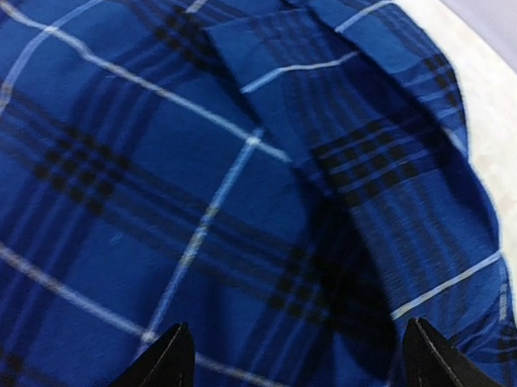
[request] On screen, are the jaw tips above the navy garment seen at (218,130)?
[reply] no
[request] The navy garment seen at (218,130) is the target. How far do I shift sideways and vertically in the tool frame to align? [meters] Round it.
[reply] left by 0.03 m, then up by 0.04 m
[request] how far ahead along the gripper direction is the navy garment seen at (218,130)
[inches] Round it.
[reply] 3 in
